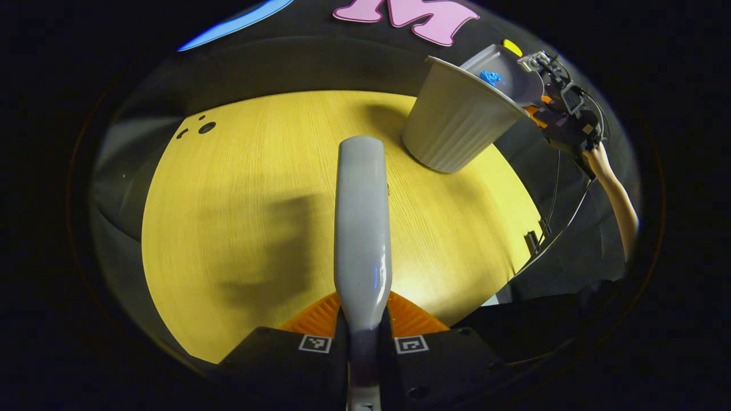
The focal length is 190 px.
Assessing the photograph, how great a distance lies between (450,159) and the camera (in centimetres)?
33.6

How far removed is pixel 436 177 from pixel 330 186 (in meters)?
0.231

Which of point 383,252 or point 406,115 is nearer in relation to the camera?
point 383,252

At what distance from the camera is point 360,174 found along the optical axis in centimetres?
12.8

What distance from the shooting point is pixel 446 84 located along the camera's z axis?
207 millimetres

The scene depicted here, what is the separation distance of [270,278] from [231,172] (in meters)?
0.229

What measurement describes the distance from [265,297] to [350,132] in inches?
15.59

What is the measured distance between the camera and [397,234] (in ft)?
0.965

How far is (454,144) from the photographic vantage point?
29.6cm

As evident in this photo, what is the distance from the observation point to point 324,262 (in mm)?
249

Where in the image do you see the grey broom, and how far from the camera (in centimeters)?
[362,228], 11.3 centimeters

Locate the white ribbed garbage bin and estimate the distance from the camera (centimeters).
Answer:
(454, 123), 25.7 centimeters

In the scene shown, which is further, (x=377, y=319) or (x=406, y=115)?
(x=406, y=115)

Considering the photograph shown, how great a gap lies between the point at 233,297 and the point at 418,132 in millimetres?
462

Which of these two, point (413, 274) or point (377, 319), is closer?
point (377, 319)

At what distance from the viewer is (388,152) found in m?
0.378

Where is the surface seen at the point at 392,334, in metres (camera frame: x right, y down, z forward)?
(0.015, 0.077, 0.076)

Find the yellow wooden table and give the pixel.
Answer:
(240, 188)

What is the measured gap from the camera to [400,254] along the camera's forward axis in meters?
0.279

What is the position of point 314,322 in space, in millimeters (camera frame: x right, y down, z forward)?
(-30, 78, 87)

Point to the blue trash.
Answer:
(490, 77)
